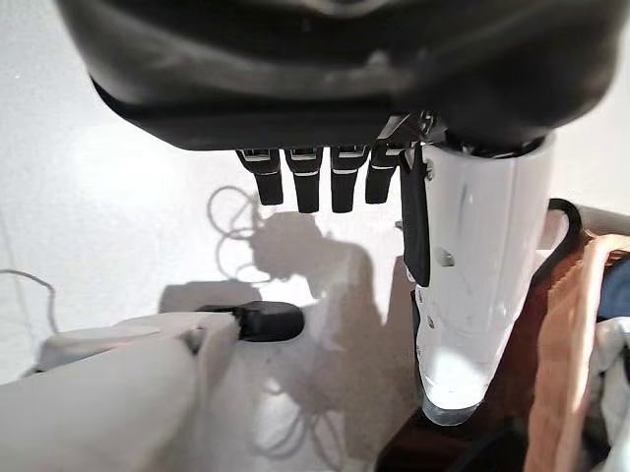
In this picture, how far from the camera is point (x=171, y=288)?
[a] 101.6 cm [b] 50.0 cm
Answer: b
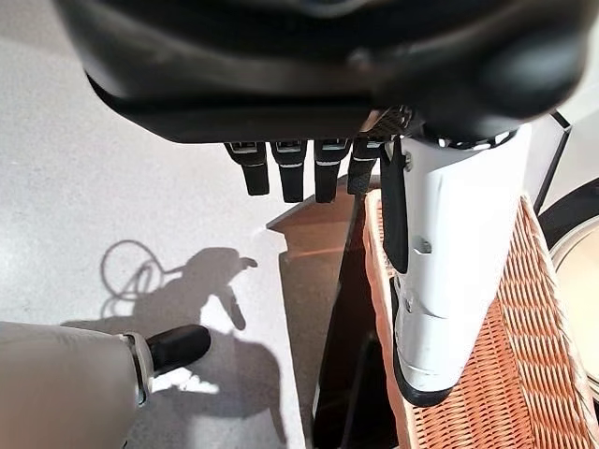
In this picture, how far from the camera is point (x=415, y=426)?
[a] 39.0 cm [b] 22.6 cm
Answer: b
